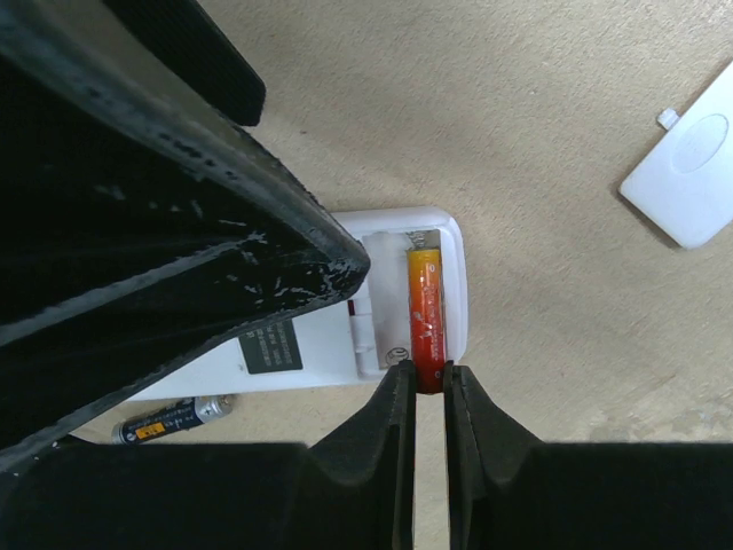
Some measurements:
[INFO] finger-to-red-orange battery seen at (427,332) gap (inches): 0.6
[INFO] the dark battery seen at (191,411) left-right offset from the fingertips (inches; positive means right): -3.2
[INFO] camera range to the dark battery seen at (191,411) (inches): 6.6
